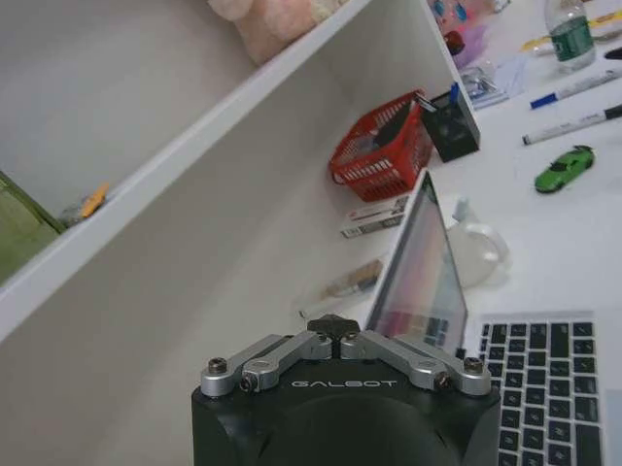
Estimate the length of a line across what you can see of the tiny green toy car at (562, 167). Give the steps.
Real size ~ 3.7 cm
Opposite edges: (556, 159), (572, 180)
Size in pixels = sqrt((572 - 556)**2 + (180 - 159)**2) = 26 px
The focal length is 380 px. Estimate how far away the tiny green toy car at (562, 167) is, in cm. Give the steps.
Depth = focal length * real size / size in pixels = 380 * 3.7 / 26 = 54.1 cm
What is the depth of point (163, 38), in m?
0.578
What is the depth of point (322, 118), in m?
0.835
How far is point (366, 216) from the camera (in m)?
0.729
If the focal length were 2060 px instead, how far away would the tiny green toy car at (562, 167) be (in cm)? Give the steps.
Depth = focal length * real size / size in pixels = 2060 * 3.7 / 26 = 293.2 cm
